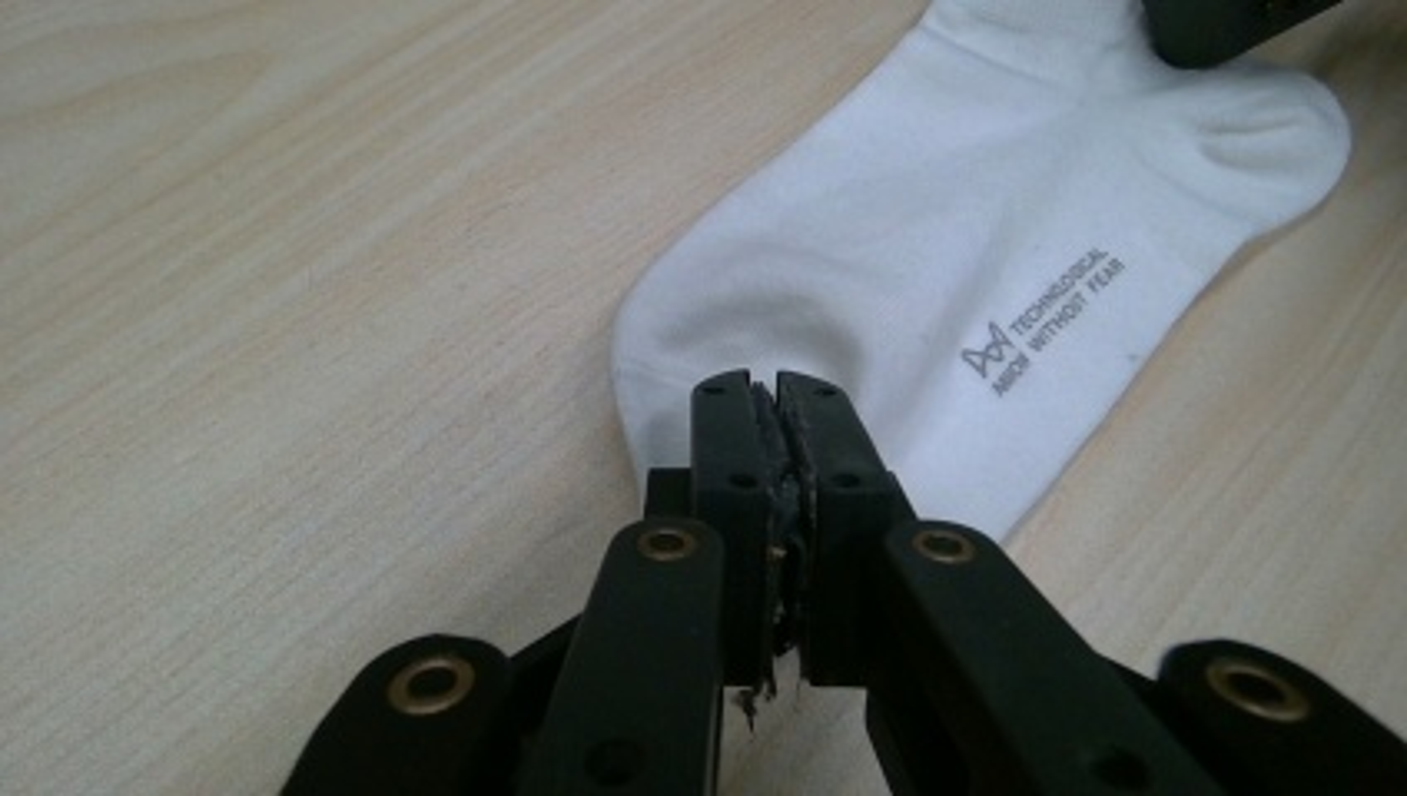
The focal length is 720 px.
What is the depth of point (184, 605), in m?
0.10
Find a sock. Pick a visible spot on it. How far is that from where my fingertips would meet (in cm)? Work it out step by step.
Where the fingertips would meet: pixel (765, 446), depth ~ 11.4 cm
Sock: pixel (960, 260), depth ~ 13.6 cm
Forward = object depth - fingertip depth = 13.6 - 11.4 = 2.2 cm
Right of the fingertips ~ 3.9 cm
Down from the fingertips ~ -3.4 cm
Distance = sqrt(forward**2 + right**2 + down**2) = sqrt(2.2**2 + 3.9**2 + (-3.4)**2) = 5.6 cm
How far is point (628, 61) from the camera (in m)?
0.15
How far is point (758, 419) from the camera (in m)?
0.09
